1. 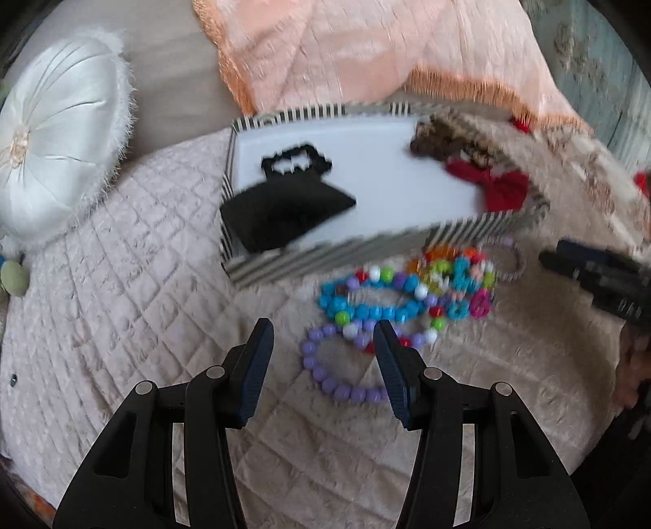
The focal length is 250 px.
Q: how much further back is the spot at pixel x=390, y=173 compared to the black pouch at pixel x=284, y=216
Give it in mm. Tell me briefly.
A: Close to 81 mm.
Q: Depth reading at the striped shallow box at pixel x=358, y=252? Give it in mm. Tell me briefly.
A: Depth: 172 mm.
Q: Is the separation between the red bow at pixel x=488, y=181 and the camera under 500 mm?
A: yes
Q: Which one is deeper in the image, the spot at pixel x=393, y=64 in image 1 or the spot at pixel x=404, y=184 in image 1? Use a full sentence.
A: The spot at pixel x=393, y=64 in image 1 is the more distant one.
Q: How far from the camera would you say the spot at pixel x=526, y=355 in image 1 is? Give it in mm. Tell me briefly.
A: Maybe 139 mm.
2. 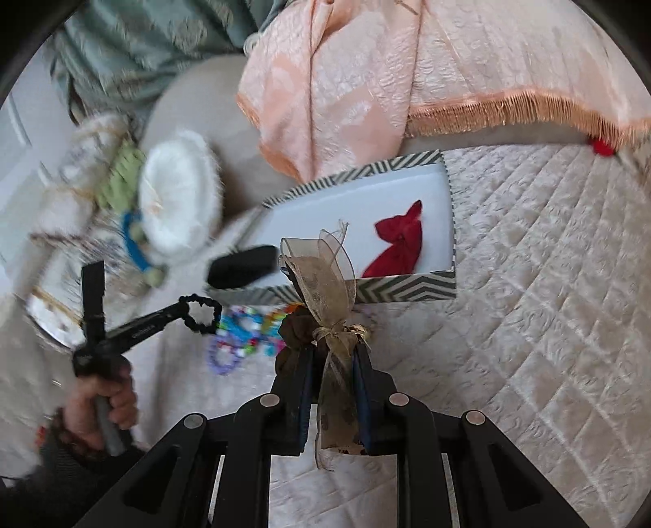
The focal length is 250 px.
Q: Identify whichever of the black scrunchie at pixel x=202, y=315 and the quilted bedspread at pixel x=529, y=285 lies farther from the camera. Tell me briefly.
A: The black scrunchie is deeper.
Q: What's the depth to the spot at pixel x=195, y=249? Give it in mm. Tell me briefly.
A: 582 mm from the camera.
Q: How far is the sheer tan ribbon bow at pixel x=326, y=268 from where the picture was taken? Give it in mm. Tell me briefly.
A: I'd estimate 123 mm.
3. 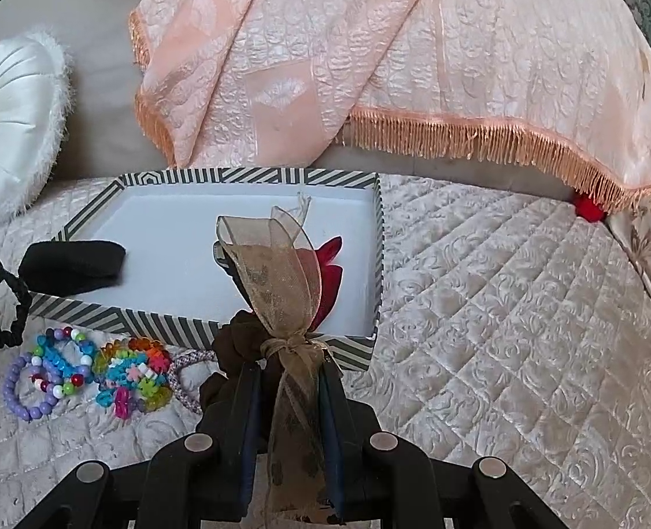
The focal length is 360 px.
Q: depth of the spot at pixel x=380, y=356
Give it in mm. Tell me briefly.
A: Around 240 mm.
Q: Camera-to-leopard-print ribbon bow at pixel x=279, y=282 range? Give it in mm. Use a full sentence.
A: The camera is 125 mm from the leopard-print ribbon bow at pixel x=279, y=282.
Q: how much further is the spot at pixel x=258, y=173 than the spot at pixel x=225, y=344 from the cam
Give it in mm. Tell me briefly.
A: 254 mm farther.
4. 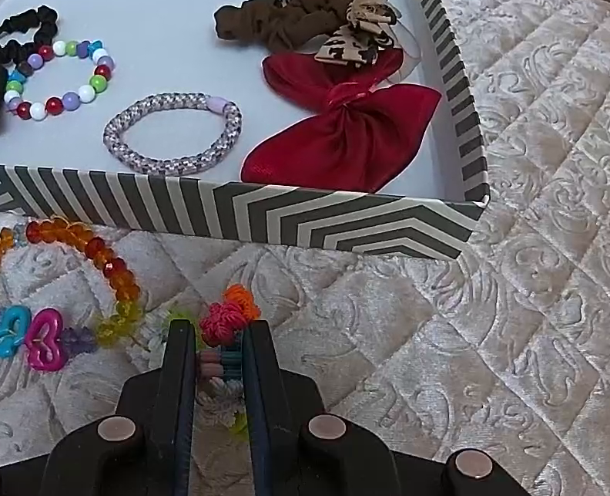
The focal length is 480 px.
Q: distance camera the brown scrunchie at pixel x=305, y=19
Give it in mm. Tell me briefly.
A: Its depth is about 226 mm.
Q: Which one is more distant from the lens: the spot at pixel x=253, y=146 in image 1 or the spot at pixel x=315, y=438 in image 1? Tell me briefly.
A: Farther: the spot at pixel x=253, y=146 in image 1
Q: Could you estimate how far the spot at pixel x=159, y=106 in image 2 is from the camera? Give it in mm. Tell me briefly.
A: That's 479 mm.
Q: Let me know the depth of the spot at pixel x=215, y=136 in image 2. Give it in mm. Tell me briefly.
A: Looks like 514 mm.
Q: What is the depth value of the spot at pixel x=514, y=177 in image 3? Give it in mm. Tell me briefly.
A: Maybe 464 mm.
